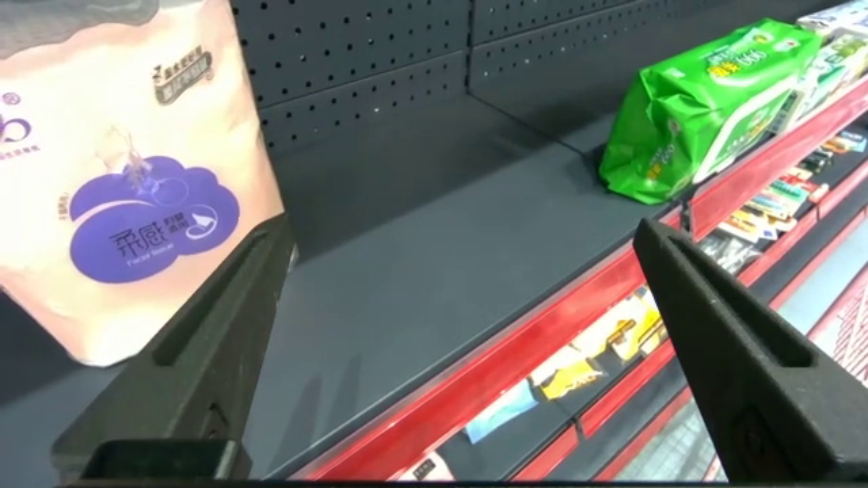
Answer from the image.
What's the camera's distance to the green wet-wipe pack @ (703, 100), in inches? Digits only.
13.0
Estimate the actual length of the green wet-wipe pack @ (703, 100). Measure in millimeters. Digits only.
217
